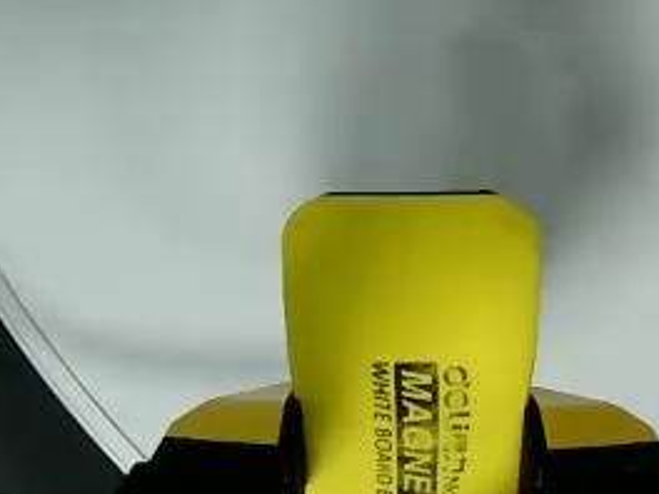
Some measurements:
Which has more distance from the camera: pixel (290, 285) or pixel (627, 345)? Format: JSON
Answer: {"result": "pixel (627, 345)"}
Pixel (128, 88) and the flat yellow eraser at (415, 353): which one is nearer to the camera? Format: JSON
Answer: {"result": "flat yellow eraser at (415, 353)"}
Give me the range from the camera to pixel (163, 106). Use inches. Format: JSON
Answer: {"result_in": 6.7}
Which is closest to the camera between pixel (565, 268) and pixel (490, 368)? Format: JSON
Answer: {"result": "pixel (490, 368)"}
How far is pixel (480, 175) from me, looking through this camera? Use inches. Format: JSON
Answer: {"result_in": 6.1}
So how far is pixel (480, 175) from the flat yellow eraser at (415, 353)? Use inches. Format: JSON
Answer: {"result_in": 3.3}
